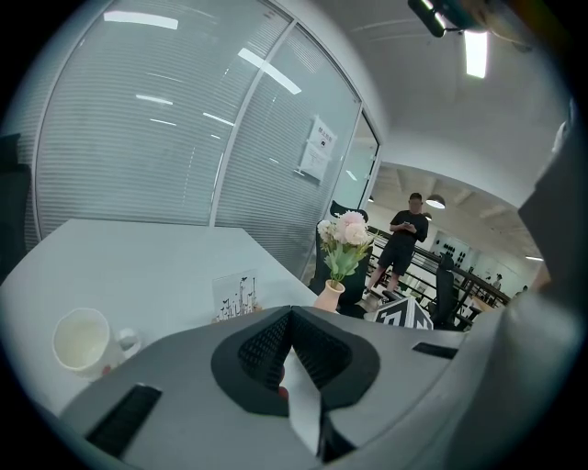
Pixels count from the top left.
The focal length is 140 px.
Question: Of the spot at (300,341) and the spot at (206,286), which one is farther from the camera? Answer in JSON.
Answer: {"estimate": "spot at (206,286)"}

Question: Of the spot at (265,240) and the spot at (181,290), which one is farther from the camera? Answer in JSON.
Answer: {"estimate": "spot at (265,240)"}

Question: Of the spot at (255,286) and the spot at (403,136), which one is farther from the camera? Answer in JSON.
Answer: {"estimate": "spot at (403,136)"}

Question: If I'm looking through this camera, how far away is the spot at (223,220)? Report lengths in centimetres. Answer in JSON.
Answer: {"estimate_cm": 81.6}

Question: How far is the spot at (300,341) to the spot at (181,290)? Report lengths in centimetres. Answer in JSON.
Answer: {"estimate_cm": 36.5}

